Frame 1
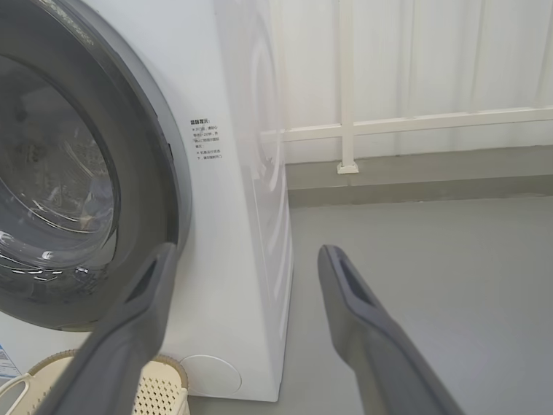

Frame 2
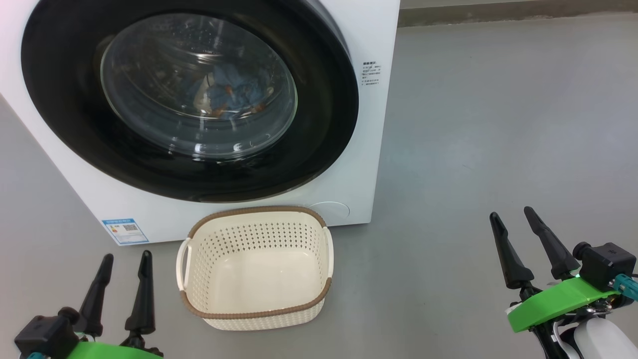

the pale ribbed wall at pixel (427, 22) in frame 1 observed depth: 99.6 cm
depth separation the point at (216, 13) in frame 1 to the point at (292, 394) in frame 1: 28.7 cm
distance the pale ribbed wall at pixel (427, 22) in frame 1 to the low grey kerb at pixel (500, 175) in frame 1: 49.6 cm
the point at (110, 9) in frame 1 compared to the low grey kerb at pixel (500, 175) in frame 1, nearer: The point at (110, 9) in frame 1
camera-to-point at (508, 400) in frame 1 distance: 58.3 cm
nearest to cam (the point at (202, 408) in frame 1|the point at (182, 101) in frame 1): The point at (182, 101) in frame 1
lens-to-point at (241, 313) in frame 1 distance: 49.4 cm
